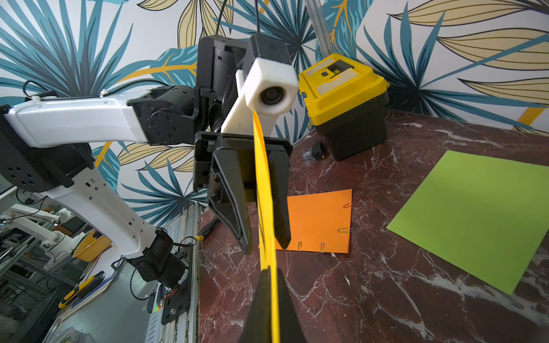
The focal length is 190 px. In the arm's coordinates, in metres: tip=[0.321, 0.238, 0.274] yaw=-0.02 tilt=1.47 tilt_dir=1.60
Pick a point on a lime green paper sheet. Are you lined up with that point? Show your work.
Lime green paper sheet: pixel (475, 217)
Spot straight below the gripper: (270, 278)
Gap right in the picture ≈ 0.230 m
Gap up in the picture ≈ 0.161 m
Picture right, in the arm's axes = (cos(yaw), sin(yaw)) = (cos(-0.02), sin(-0.02)) = (1.000, -0.020)
Picture up, in the arm's axes = (-sin(yaw), cos(yaw)) = (0.020, 1.000)
Move = gap right · picture right + gap up · picture up = 0.230 · (1.000, -0.020) + 0.161 · (0.020, 1.000) = (0.233, 0.156) m
New position = tip + move = (0.321, 0.238) + (0.233, 0.156) = (0.554, 0.394) m
Length of the move = √(0.233² + 0.156²) = 0.280 m
Lined up (within 0.02 m)? 0.280 ≥ 0.02, so no
